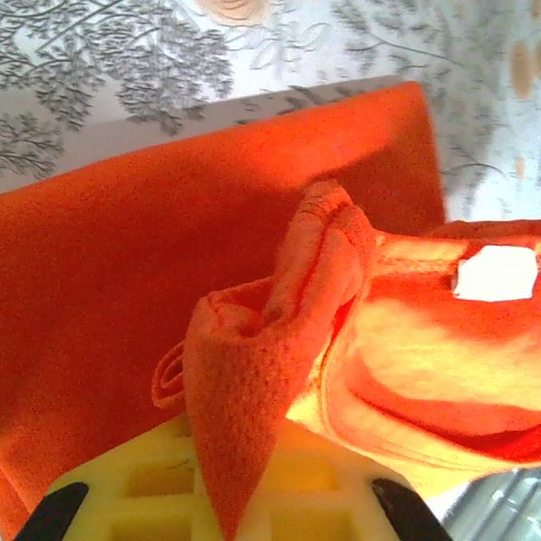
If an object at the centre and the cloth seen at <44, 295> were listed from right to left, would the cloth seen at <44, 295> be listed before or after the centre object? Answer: after
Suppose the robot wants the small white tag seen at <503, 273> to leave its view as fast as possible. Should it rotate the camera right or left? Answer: left
